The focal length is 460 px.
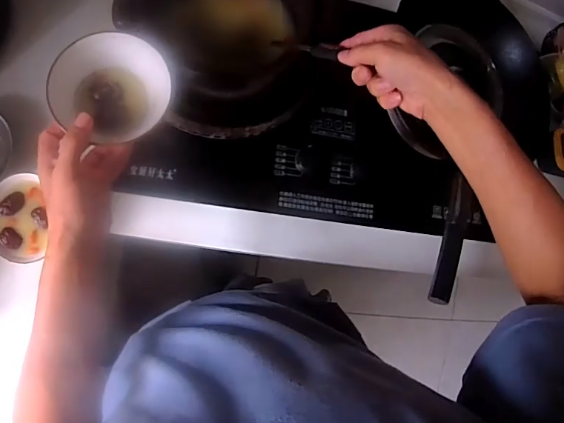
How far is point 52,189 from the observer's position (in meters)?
0.37

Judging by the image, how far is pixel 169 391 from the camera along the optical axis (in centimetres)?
35.5

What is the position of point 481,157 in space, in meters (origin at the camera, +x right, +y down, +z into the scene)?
(0.187, -0.045, 0.392)

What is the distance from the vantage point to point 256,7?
0.57 m

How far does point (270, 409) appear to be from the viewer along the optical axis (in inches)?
11.28

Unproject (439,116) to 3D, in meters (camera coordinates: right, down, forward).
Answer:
(0.151, -0.084, 0.405)

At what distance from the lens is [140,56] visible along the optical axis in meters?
0.42

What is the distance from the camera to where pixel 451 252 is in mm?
579

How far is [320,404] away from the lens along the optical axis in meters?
0.28

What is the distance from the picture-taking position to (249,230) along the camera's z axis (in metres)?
0.67

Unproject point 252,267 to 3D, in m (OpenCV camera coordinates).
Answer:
(-0.095, 0.184, 1.511)

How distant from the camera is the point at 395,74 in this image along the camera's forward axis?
417 mm
